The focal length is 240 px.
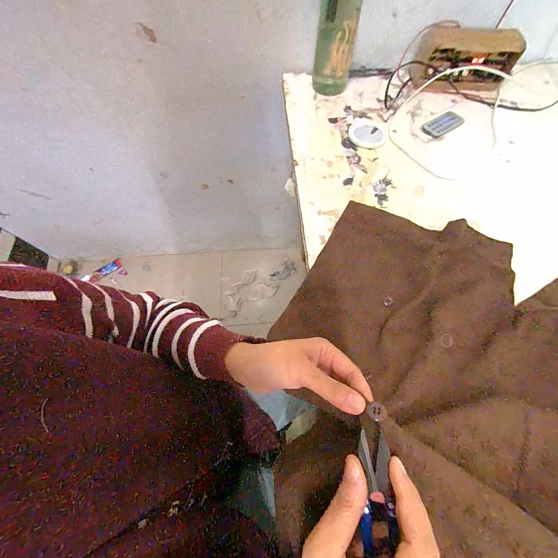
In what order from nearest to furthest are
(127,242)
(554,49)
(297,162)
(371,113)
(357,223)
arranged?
(357,223)
(297,162)
(371,113)
(554,49)
(127,242)

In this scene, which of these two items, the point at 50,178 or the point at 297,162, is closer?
the point at 297,162

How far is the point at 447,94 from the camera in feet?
1.724

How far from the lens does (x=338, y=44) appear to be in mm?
446

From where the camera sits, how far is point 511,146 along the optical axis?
465mm

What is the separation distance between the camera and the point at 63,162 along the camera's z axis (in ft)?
2.460

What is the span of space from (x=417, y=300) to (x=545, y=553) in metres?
0.221

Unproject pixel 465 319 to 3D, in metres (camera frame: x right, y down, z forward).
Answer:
(0.238, 0.052, 0.307)

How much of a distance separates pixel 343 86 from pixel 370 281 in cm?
46.0

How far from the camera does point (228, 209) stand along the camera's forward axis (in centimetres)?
101.8

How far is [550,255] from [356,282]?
0.320 meters

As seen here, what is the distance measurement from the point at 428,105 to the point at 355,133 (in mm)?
187

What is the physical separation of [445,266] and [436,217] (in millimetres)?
102

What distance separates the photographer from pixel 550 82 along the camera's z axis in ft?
1.778

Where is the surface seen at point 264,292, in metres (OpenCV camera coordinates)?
(-0.072, 0.063, 1.170)

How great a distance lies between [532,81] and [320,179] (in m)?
0.558

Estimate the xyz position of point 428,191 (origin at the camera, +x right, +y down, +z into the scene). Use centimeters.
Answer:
(25.8, -15.1, 41.6)

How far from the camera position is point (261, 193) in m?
0.956

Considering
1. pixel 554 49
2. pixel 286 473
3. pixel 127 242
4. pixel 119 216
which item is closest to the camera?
pixel 286 473

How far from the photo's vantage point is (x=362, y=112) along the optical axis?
1.658 ft

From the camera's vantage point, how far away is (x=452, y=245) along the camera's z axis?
35.5 cm

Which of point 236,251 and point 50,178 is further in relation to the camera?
point 236,251
